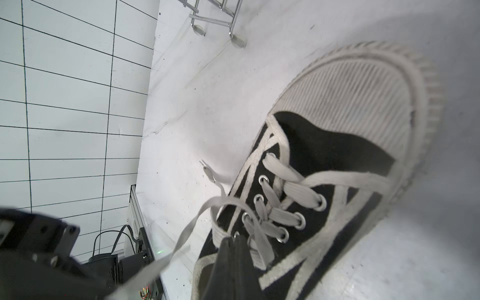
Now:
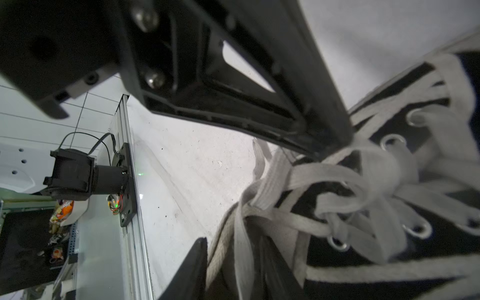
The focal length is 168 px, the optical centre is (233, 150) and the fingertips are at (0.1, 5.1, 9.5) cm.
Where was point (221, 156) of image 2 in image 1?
[205, 213]
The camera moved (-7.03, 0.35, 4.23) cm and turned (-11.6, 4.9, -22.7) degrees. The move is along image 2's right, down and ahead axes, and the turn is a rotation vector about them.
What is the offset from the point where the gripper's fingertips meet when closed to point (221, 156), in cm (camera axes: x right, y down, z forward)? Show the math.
Match in image 1: (205, 213)
Lens distortion: small
Without the rotation = (205, 213) rotated by (11.6, -4.9, 22.7) degrees = (177, 160)
Parallax in x = 177 − 221 = -44 px
Pixels from centre = 177 − 233 = -56 px
Depth = (focal length × move right − pixels from centre × move ahead) / parallax = (168 × (-7.03) − (-56) × 4.23) / (-44) = (-1181.04 − (-236.88)) / (-44) = -944.16 / (-44) = 21.5 cm
Right of the camera = (x − centre x) × depth / focal length = (221 − 233) × 21.5 / 168 = -1.5 cm
Down from the camera = (y − centre y) × depth / focal length = (156 − 150) × 21.5 / 168 = 0.8 cm
From the fingertips = (right, down, depth) − fingertips = (-1.5, 0.8, 21.5) − (0.1, 5.1, 9.5) = (-1.6, -4.3, 12.0) cm
Between the fingers? no
